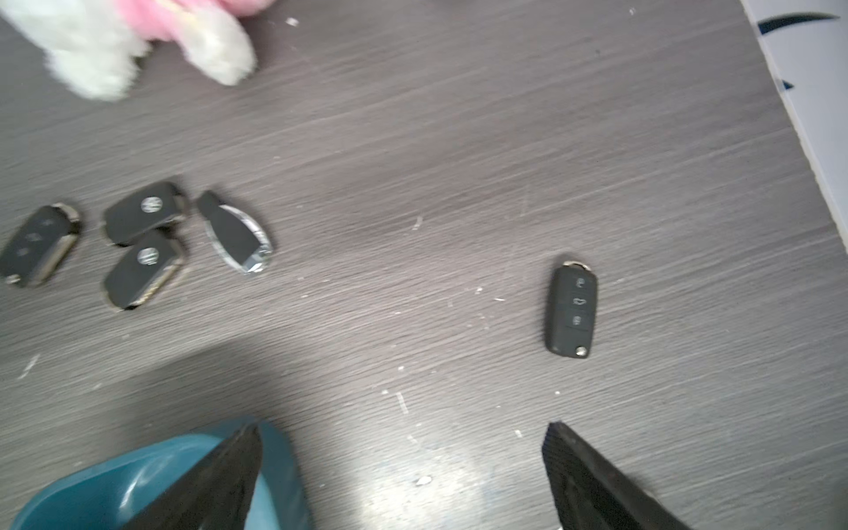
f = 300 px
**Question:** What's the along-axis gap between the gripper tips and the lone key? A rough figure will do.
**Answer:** About 5 in

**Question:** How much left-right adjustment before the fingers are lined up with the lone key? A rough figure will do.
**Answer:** 5 in right

